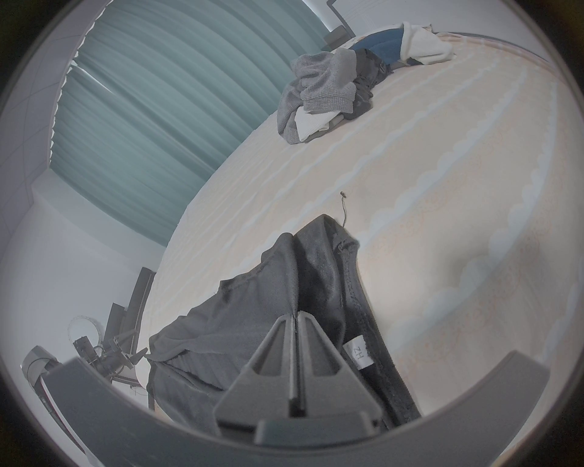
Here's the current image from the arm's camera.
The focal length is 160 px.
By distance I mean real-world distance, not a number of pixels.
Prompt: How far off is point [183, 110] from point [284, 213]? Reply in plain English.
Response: Just about 162.0 centimeters.

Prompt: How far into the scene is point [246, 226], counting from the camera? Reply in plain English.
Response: 27.5 centimeters or so.

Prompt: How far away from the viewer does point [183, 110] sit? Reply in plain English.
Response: That's 99.9 centimeters.

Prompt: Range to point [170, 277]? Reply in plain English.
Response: Somewhere near 51.3 centimeters.

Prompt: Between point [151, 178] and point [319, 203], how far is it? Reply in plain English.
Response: I get 208.0 centimeters.

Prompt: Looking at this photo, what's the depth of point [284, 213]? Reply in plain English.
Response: 21.8 centimeters or so.

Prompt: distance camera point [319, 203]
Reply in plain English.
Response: 18.2 centimeters.

